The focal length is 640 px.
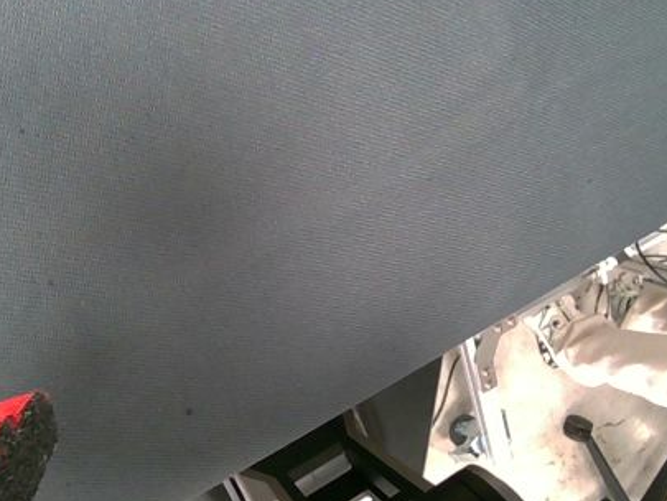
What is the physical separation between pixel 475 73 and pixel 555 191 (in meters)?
0.052

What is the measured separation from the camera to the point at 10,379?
0.157 m

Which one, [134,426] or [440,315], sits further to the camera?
[440,315]

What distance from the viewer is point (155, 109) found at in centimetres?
15.9

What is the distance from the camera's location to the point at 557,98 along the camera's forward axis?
8.35 inches

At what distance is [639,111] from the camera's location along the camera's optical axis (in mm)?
229

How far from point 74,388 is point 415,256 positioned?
0.106 meters

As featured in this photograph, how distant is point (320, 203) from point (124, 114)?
0.059m

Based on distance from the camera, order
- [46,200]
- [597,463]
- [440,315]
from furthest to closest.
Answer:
1. [597,463]
2. [440,315]
3. [46,200]

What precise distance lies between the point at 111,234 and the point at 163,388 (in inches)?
1.78

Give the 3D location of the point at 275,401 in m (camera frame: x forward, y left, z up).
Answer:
(0.191, 0.017, -0.045)

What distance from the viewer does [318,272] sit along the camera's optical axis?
188mm

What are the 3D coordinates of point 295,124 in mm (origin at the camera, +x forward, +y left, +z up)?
(176, 10, 34)

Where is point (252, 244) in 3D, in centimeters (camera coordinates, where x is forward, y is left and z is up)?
(17.8, 2.2, 0.1)

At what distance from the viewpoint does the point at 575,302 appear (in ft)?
4.821

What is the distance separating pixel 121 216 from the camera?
16.1 cm

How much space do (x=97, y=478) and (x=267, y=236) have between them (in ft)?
0.268

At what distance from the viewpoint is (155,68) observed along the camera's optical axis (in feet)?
0.515

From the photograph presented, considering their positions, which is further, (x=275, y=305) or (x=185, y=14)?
(x=275, y=305)

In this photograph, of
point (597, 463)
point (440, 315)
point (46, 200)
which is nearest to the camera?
point (46, 200)

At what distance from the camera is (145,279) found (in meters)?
0.167

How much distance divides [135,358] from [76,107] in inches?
2.60

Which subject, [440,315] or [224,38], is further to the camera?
[440,315]
